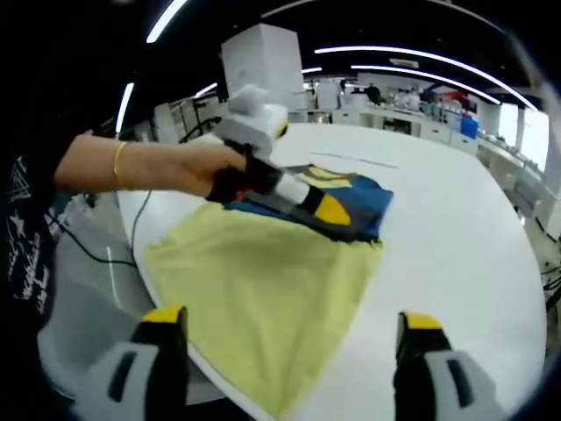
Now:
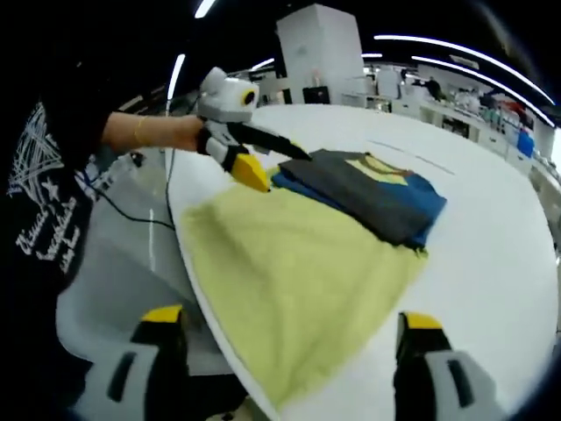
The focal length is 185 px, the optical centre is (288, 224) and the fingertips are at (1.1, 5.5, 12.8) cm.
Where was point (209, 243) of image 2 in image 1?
[174, 271]
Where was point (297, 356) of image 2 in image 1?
[282, 365]
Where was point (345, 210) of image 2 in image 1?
[295, 219]
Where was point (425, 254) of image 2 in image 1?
[380, 244]
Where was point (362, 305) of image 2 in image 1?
[329, 304]
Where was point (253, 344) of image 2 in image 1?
[236, 362]
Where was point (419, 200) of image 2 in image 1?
[366, 198]
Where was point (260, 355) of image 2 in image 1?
[246, 372]
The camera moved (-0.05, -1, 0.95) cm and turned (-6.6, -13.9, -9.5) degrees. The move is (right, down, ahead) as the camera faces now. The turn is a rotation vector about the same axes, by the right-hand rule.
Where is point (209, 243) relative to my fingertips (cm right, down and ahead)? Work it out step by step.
Same point in image 1: (174, 271)
Lens distortion: too large to triangulate
Depth by eye ≈ 27.4 cm
Right of the camera ≈ -12.4 cm
Down from the camera ≈ 3.0 cm
From the fingertips = (right, down, depth) − fingertips = (-12.4, 3.0, 27.4) − (1.1, 5.5, 12.8) = (-13.5, -2.5, 14.6) cm
Would closing now pinch that exact spot? no
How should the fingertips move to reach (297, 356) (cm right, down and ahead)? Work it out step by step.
Same point in image 1: (282, 365)
Lens distortion: significant, but it mostly cancels in the depth
Without the rotation = (282, 365) rotated by (6.6, 13.9, 9.5) degrees = (306, 336)
Parallax in y = 336 − 356 = -20 px
Pixels from centre = 336 − 224 = 112 px
Depth = (focal length × move down − pixels from centre × move ahead) / parallax = (185 × (-1) − 112 × 0.95) / (-20) = (-185 − 106.4) / (-20) = -291.4 / (-20) = 14.6 cm
Right of the camera ≈ 0.9 cm
Down from the camera ≈ 12.9 cm
From the fingertips = (right, down, depth) − fingertips = (0.9, 12.9, 14.6) − (1.1, 5.5, 12.8) = (-0.2, 7.4, 1.8) cm
Would closing now pinch that exact spot? no
